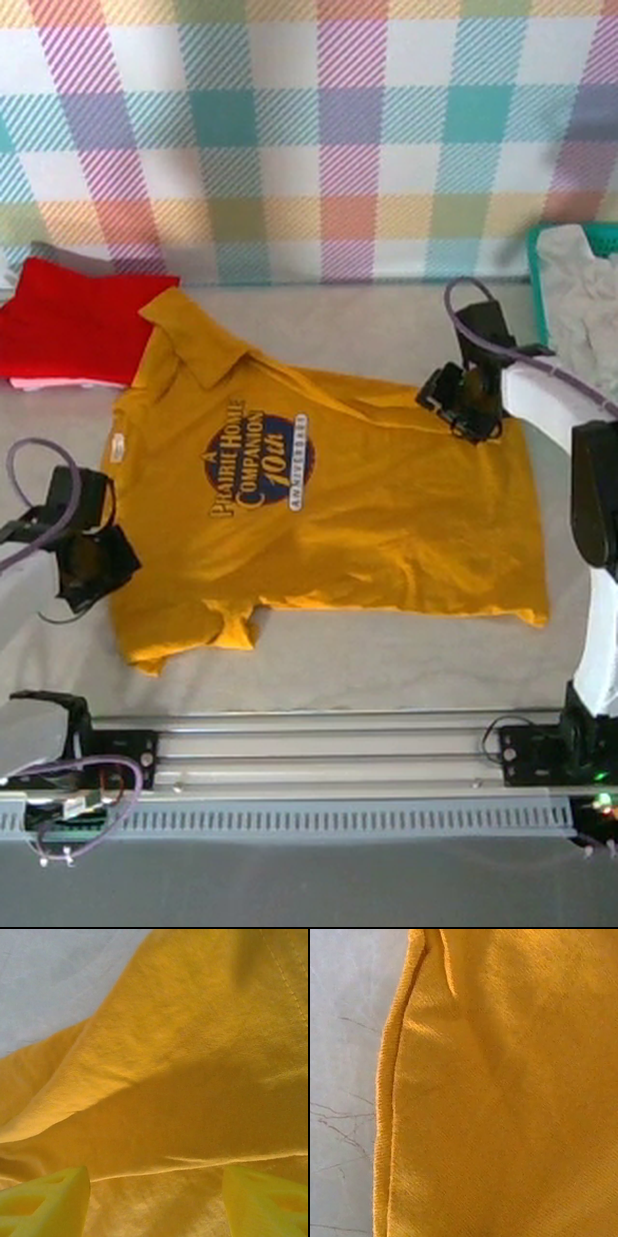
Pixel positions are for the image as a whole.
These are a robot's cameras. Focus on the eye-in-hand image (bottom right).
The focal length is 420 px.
Prompt: Camera-to-yellow cloth at 608,1068 range?
Response: Around 10.5 cm

Prompt: In this photo, does the surface at 547,1023 lie less than 5.2 cm from the point the shot was taken from? Reply YES or NO.
Response: NO

Prompt: depth of the surface at 388,1036
Response: Around 9.8 cm

Prompt: Measure the surface at 433,1156 to the yellow cloth at 608,1068, straight line.
Response: Around 4.9 cm

Prompt: Measure the straight-line distance from the surface at 353,998 to the surface at 547,1023.
Response: Around 4.6 cm

Prompt: Camera distance of the surface at 531,1040?
Response: Around 10.1 cm

